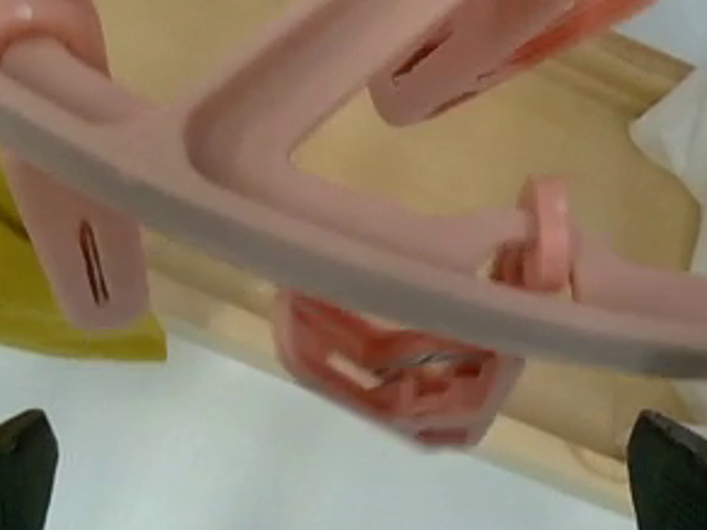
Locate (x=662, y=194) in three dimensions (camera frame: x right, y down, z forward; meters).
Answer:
(0.177, -0.040, 0.544)

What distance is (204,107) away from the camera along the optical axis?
0.092 metres

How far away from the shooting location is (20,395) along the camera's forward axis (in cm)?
47.7

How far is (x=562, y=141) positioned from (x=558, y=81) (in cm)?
3.6

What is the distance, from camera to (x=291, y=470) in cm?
48.4

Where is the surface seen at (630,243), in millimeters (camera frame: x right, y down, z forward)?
(157, -12, 535)

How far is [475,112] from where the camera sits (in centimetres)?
54.3

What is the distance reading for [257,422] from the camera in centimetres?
48.8

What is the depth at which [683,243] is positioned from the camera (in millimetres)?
539

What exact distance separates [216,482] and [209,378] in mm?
53

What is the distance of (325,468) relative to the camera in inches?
19.15

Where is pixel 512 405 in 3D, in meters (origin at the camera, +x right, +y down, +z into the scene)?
(0.085, 0.075, 0.503)

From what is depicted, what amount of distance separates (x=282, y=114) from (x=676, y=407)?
46.0cm

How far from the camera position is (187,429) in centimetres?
48.3

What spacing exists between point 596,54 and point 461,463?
23.2 centimetres

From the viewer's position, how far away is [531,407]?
504 millimetres

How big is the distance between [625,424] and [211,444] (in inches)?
8.67

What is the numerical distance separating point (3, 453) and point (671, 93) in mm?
454
